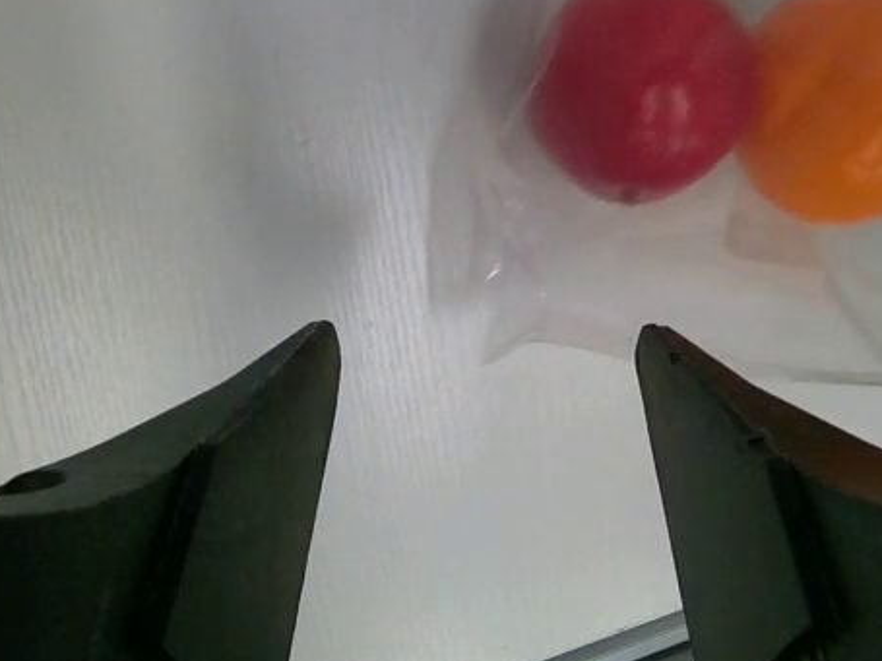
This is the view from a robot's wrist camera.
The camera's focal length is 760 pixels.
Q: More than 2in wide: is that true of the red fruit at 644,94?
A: Yep
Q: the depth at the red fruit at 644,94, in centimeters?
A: 22.9cm
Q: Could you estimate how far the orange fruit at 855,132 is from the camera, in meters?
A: 0.243m
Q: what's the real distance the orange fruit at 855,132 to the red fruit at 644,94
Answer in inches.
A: 2.9in
